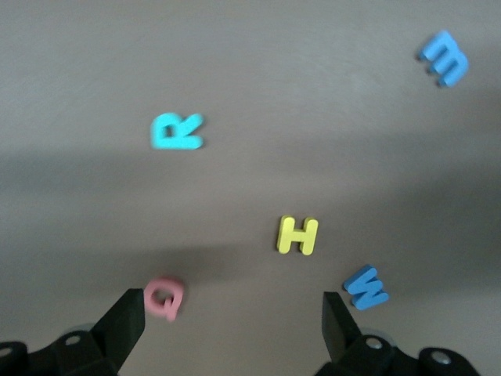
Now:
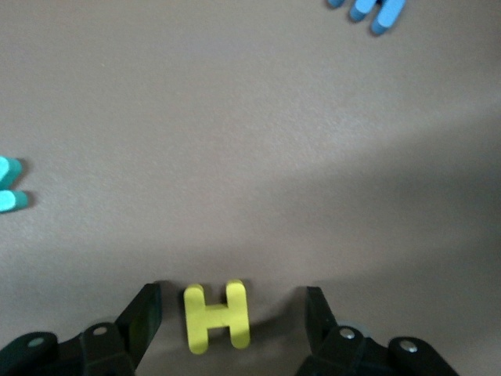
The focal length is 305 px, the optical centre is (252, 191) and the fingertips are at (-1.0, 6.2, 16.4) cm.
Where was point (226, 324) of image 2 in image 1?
[302, 240]
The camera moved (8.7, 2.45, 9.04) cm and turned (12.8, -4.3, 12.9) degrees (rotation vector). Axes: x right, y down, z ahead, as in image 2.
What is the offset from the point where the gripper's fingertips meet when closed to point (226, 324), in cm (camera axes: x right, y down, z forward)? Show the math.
Match in image 1: (302, 240)
Lens distortion: small
Corrected for the turn = (302, 240) rotated by (-12.8, 4.3, -12.9) degrees = (348, 298)
Parallax in x = 348 - 226 = 122 px
Pixels from centre = 348 - 252 = 96 px
Depth = (focal length * move right - pixels from centre * move ahead) / parallax = (305 * 8.7 - 96 * 9.04) / 122 = (2653.5 - 867.84) / 122 = 1785.66 / 122 = 14.6 cm
Right of the camera = (x - centre x) * depth / focal length = (226 - 252) * 14.6 / 305 = -1.2 cm
Down from the camera = (y - centre y) * depth / focal length = (324 - 191) * 14.6 / 305 = 6.4 cm
Offset = (right, down, depth) - fingertips = (-1.2, 6.4, 14.6) - (-1.0, 6.2, 16.4) = (-0.2, 0.2, -1.8) cm
Between the fingers? yes
